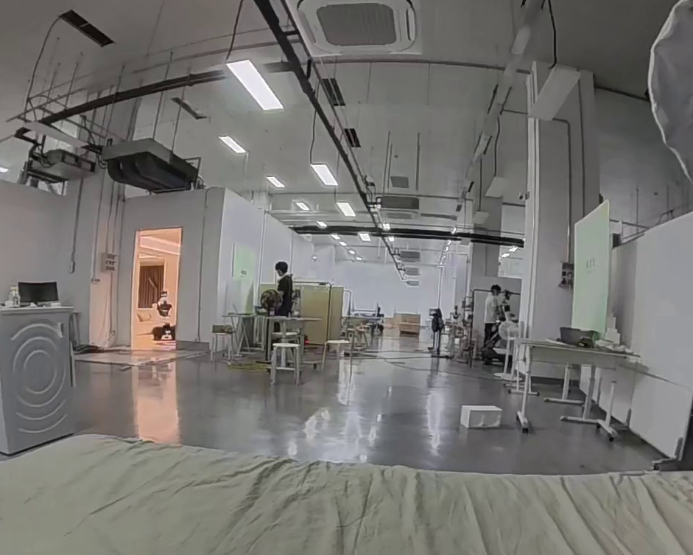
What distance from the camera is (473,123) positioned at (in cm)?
708.2

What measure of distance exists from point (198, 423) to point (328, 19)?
338.9 centimetres

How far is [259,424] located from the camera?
3035 mm

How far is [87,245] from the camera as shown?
6.578 metres

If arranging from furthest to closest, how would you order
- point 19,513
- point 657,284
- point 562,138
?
point 562,138, point 657,284, point 19,513

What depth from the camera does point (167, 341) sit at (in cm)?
710.3

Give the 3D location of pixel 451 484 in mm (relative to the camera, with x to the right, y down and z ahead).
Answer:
(232, 446, 817)

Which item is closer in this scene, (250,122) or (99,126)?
(99,126)

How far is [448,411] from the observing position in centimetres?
365.9

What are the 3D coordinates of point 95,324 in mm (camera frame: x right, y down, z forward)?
(-4340, 576, 6475)

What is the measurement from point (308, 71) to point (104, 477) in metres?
4.902

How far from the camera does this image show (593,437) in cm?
282.7

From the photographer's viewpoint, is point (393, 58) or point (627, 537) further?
point (393, 58)

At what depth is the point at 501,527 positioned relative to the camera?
62.0cm

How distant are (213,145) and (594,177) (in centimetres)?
653.3

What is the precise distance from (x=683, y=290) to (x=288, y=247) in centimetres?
681.7

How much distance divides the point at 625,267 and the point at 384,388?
113.91 inches

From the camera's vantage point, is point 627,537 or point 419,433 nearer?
point 627,537

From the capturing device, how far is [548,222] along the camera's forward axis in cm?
565.0

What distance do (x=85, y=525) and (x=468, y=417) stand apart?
116.82 inches

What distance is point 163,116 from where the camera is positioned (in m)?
6.820

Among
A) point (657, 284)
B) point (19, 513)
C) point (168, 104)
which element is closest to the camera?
point (19, 513)

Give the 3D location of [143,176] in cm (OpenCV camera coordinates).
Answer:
(-337.4, -184.9, 658.3)
